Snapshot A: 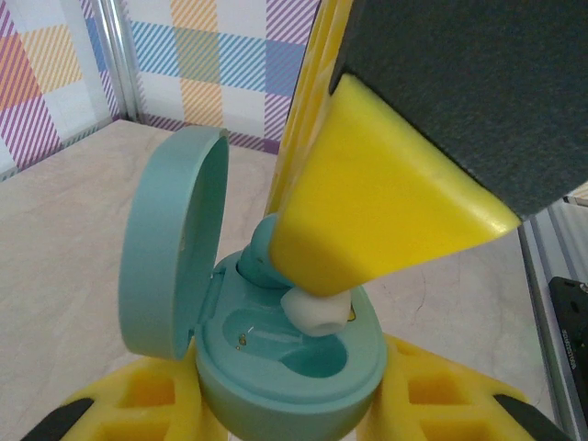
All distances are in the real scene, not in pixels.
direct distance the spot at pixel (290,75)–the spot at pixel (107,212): 0.36 meters.
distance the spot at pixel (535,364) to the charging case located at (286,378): 0.38 meters.
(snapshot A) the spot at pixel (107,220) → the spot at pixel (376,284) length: 0.34 meters.
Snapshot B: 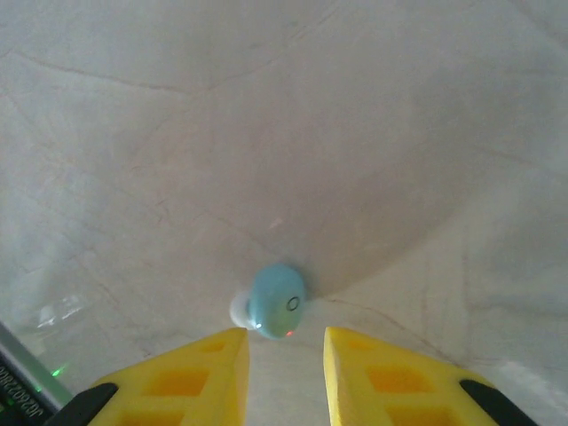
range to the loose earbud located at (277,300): 0.10 meters.
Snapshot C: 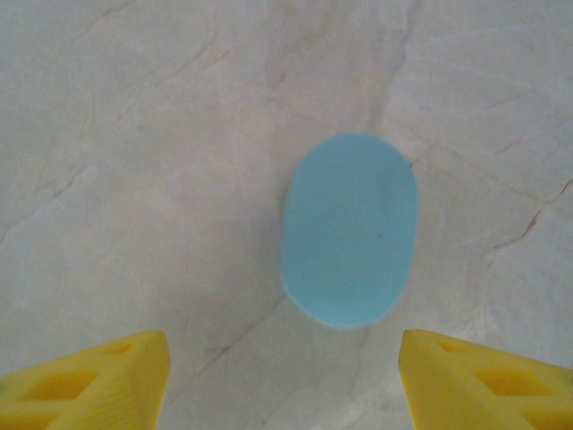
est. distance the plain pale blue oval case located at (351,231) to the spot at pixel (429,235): 0.05 meters.
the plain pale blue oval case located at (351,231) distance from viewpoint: 0.10 meters.
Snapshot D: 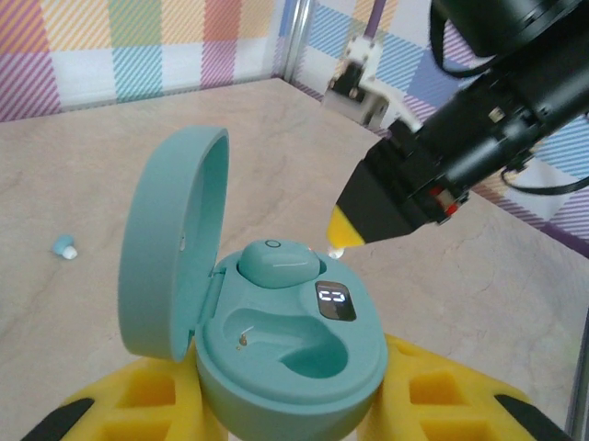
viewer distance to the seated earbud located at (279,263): 0.09 meters.
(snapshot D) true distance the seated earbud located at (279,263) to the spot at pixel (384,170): 0.17 meters.
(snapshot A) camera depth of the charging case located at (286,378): 0.06 meters.
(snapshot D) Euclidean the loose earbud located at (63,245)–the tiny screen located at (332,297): 0.34 meters.
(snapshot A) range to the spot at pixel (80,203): 0.49 meters.
